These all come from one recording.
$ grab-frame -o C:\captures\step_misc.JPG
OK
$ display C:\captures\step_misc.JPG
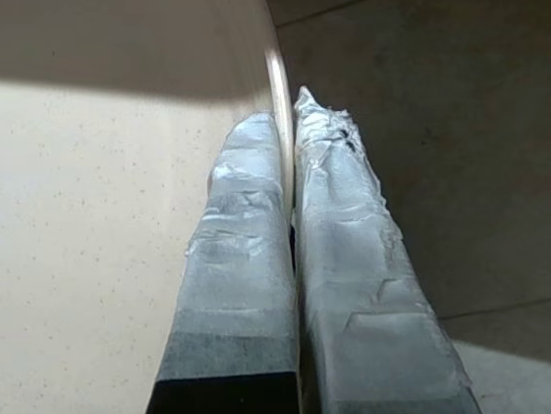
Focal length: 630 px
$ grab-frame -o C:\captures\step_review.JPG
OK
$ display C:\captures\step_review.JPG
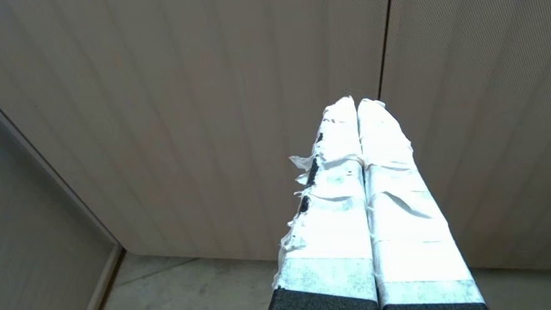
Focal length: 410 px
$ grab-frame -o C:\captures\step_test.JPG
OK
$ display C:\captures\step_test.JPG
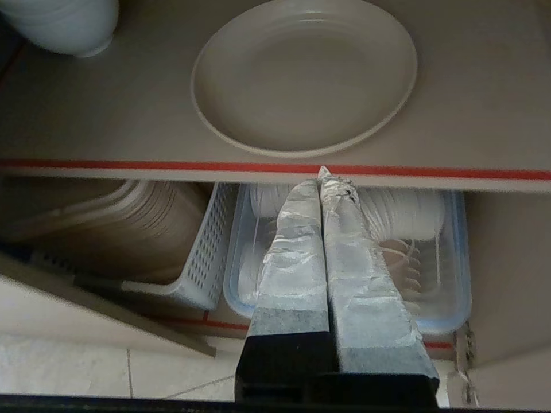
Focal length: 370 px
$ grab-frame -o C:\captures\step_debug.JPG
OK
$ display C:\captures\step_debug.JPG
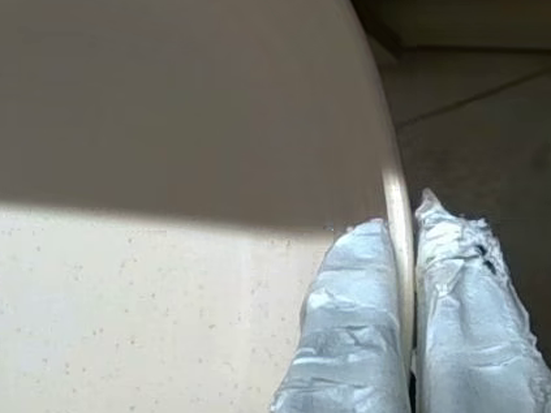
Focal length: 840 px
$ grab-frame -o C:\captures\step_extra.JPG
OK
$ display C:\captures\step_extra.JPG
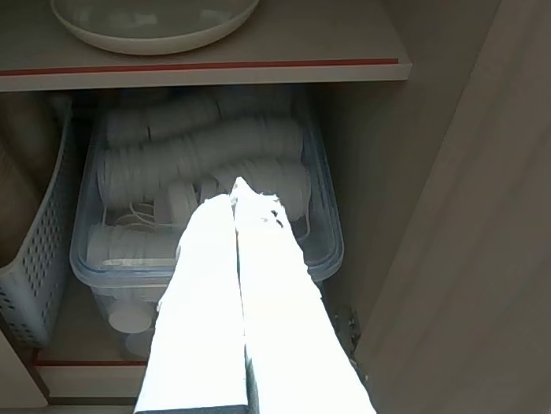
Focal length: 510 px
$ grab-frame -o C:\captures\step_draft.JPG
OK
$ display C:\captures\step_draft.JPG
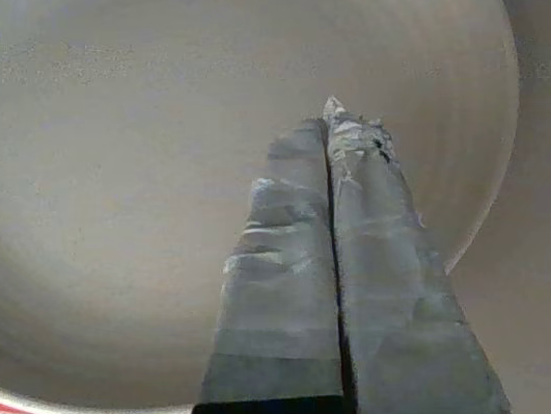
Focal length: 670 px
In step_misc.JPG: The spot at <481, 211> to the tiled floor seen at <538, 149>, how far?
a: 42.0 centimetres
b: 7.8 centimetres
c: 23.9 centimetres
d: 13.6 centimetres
b
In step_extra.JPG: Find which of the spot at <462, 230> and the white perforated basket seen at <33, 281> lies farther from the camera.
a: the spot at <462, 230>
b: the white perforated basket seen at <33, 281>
b
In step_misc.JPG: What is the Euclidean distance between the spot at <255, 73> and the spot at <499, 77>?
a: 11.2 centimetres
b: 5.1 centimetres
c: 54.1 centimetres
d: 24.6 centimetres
c
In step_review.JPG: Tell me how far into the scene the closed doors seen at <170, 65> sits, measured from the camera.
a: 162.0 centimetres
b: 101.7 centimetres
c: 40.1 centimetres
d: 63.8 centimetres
c
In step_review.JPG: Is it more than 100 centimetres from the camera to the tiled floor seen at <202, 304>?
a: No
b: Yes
a
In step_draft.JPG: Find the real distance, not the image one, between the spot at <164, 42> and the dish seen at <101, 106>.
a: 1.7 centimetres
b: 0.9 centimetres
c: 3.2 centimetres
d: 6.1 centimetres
c
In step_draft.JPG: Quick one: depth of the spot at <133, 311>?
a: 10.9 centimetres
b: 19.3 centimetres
b
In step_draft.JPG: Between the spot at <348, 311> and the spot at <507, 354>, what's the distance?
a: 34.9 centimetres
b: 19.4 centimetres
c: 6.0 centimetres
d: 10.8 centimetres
d
